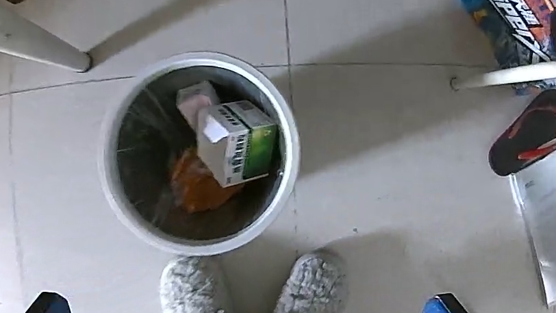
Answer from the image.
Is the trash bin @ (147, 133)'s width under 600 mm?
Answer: yep
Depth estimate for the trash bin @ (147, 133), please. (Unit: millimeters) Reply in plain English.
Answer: It's about 590 mm away.
